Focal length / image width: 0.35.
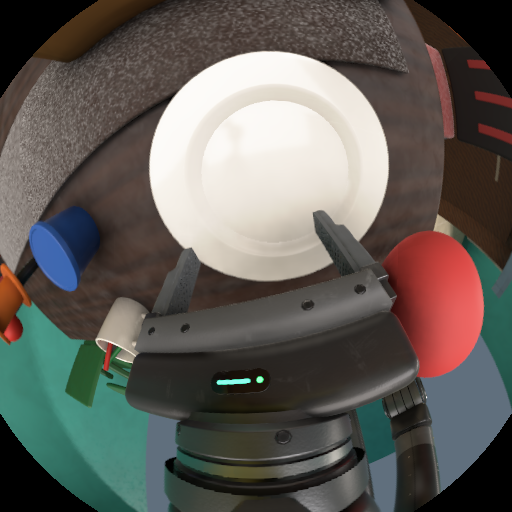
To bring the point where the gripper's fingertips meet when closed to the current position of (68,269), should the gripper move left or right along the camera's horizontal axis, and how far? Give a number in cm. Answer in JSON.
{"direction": "left", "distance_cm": 22.0}

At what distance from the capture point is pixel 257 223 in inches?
7.87

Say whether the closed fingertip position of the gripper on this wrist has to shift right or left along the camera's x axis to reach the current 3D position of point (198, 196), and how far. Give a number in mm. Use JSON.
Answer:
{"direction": "left", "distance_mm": 55}

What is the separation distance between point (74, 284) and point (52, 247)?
0.183ft

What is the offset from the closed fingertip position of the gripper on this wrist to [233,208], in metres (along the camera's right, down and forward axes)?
(-0.021, -0.036, 0.033)

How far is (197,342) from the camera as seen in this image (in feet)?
0.20

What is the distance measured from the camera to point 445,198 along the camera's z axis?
2.695ft

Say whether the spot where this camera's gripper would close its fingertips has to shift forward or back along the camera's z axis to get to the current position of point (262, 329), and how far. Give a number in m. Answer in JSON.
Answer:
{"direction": "back", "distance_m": 0.095}

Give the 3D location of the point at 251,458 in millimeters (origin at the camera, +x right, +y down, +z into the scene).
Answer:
(-1, 44, 22)

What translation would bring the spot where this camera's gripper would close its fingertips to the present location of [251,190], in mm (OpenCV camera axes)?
(-2, -52, 23)

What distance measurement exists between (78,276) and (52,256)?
47 millimetres

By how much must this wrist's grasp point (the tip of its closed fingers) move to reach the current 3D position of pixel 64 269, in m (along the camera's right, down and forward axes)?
(-0.230, 0.031, -0.023)

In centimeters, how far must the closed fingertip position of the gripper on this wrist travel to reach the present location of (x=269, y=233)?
5.9

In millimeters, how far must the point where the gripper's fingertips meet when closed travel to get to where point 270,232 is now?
59

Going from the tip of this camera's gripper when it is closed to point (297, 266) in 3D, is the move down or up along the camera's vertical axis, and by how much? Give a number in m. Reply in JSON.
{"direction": "down", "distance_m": 0.028}

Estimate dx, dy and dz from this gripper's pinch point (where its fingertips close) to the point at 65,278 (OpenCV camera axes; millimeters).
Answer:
(-243, 44, -15)

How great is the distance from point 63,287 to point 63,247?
0.282ft

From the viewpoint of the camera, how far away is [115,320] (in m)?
0.22

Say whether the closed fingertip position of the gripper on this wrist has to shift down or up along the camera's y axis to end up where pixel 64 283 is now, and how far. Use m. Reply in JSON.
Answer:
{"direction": "down", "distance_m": 0.052}

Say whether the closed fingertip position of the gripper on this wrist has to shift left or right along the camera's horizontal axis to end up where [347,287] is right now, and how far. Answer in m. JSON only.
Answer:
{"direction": "right", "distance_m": 0.037}
